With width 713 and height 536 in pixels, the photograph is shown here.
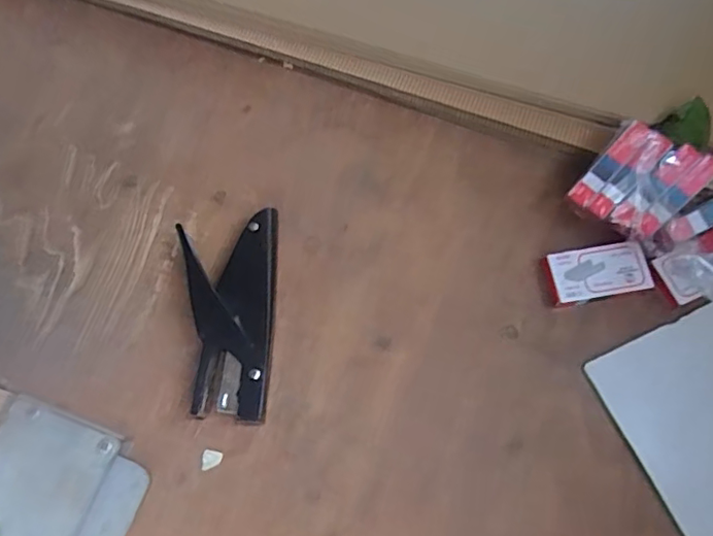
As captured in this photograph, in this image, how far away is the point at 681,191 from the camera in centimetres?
41.7

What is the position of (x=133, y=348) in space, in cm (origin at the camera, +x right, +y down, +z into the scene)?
(-16.0, 5.8, 43.1)

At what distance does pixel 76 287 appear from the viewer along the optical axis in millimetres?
447

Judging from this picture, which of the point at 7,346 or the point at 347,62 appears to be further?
the point at 347,62

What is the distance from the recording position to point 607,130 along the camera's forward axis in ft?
1.532

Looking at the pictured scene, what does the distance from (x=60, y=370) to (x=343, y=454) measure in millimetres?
209

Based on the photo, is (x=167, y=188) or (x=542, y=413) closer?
(x=542, y=413)

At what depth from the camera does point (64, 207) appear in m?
0.465

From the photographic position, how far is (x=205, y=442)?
1.347ft

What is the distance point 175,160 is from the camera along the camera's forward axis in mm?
480

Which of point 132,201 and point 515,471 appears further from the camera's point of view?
point 132,201

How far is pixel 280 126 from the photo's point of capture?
0.489 m

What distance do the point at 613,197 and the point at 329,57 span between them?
0.247 m

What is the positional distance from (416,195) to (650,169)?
168 mm

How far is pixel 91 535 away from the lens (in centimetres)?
37.2

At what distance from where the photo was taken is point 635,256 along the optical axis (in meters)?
0.438

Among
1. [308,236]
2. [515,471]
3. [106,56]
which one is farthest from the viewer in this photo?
[106,56]

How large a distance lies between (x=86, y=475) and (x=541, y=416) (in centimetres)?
30.2

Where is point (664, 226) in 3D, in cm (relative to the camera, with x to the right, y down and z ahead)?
(21.6, -2.9, 42.2)

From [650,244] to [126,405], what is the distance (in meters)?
0.389

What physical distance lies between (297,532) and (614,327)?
0.264m

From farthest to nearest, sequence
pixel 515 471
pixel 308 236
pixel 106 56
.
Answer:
1. pixel 106 56
2. pixel 308 236
3. pixel 515 471

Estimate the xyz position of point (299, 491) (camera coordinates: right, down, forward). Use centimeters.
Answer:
(-3.8, 14.8, 39.9)
